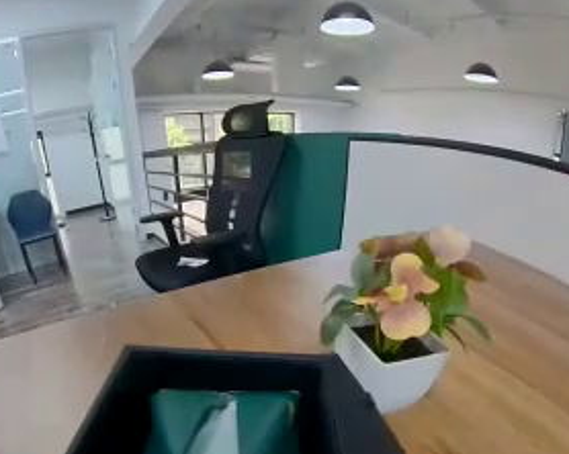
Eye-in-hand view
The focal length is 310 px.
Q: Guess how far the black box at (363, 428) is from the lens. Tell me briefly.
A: Measured from the camera, the black box at (363, 428) is 12.6 cm away.
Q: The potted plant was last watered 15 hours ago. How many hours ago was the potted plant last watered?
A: The potted plant was last watered 15 hours ago.
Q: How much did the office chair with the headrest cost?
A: I can't tell what the chair cost from the photo.
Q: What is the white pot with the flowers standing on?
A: The white pot is standing on the wooden desk.
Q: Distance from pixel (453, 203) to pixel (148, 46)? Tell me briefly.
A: The direct distance between pixel (148, 46) and pixel (453, 203) works out to 338.6 cm.
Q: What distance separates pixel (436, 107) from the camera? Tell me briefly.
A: The camera is separated from pixel (436, 107) by 574.6 cm.
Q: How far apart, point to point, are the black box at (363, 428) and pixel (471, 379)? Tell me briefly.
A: The segment joining the black box at (363, 428) and pixel (471, 379) has a length of 23.1 cm.
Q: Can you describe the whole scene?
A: This is a bright office with a wooden desk in front, holding a flowering plant in a white pot. A black chair with a headrest stands beyond the desk near a green and white partition. Dark dome-shaped lamps hang from the ceiling, and a blue chair and a coat stand are off to the left.
